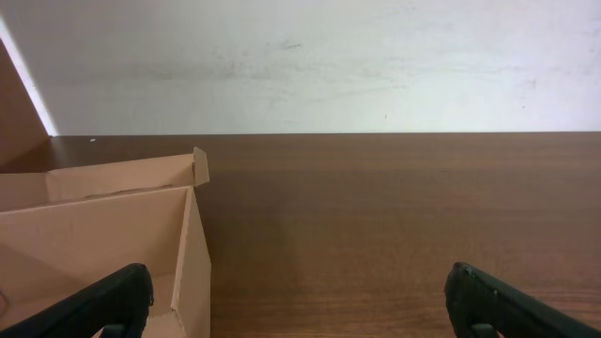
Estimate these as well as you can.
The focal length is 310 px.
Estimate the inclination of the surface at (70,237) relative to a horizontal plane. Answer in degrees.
Approx. 88°

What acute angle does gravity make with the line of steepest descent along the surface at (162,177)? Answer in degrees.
Approx. 22°

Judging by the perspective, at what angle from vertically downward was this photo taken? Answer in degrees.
Approx. 60°

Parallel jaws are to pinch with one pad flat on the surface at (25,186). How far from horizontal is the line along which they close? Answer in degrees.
Approx. 7°

